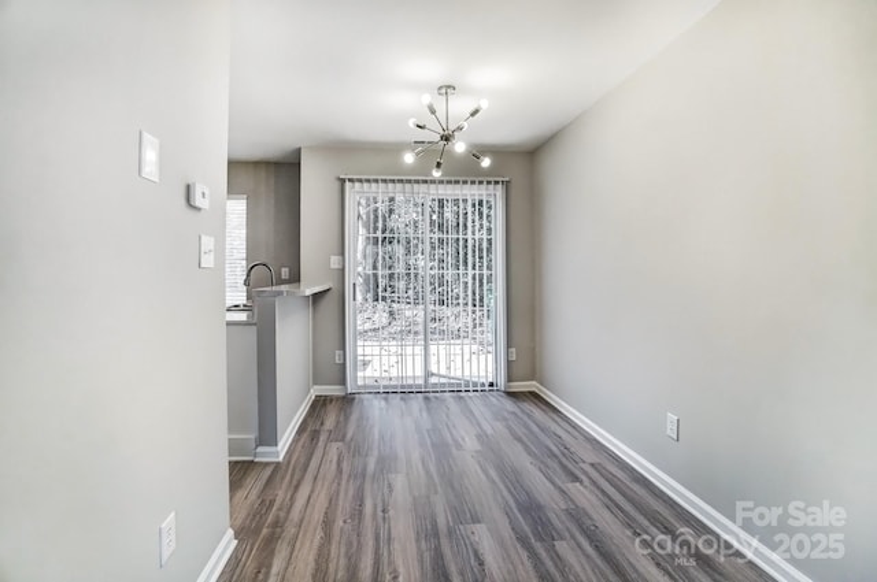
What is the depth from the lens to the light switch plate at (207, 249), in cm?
158.6
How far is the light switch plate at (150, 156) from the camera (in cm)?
118.2
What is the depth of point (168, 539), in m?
1.302
